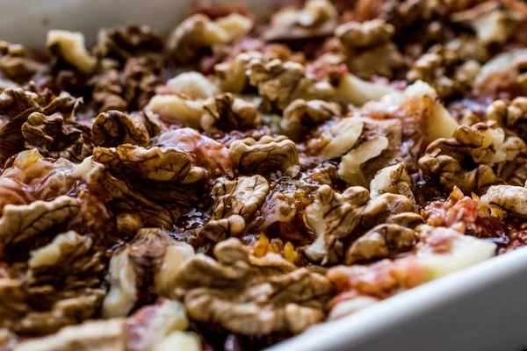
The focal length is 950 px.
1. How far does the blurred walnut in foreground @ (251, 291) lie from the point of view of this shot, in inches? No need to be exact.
8 in
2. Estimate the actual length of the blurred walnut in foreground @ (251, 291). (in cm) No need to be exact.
3 cm
